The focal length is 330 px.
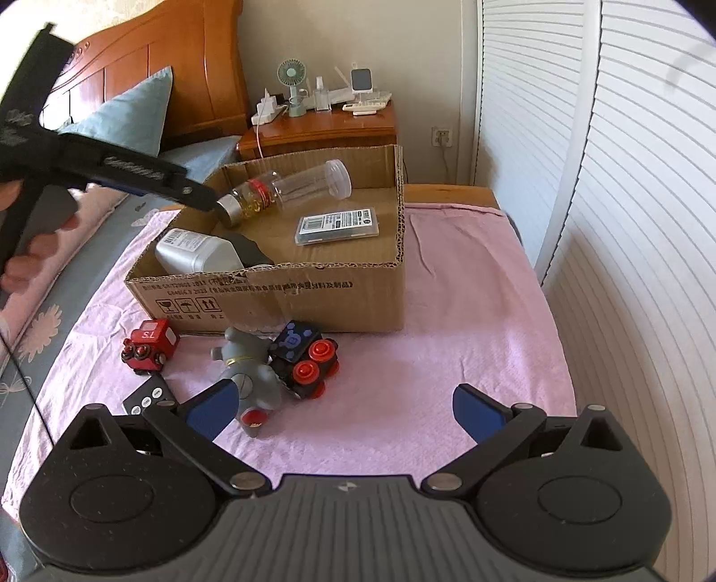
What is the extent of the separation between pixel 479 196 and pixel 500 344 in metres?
0.254

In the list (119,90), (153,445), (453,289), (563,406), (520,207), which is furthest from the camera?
(119,90)

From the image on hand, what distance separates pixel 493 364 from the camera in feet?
0.813

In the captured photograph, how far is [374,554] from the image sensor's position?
1.47 inches

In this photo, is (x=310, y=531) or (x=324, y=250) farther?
(x=324, y=250)

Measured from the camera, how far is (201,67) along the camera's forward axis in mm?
837

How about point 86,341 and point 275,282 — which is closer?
point 275,282

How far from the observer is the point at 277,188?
0.361m

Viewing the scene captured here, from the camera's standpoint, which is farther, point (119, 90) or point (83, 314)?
point (119, 90)

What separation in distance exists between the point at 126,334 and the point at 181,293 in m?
0.130

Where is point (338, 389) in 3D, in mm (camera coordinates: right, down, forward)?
(-6, 63, 252)

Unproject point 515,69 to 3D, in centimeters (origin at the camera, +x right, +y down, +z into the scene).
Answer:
(44.7, -62.8, 62.9)

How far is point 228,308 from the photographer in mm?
269

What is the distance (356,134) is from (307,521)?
94.1cm

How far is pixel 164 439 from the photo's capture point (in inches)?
2.68

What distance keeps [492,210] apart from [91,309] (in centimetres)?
55.2

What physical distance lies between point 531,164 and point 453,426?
2.429ft

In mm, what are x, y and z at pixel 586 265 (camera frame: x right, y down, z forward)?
(396, -70, 444)

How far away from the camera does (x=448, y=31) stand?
0.842 m

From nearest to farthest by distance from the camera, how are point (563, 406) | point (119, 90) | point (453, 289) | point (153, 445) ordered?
point (153, 445) → point (563, 406) → point (453, 289) → point (119, 90)

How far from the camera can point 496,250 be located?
0.336 meters

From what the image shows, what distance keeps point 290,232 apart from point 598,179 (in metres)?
0.462

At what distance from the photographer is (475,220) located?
0.376 metres
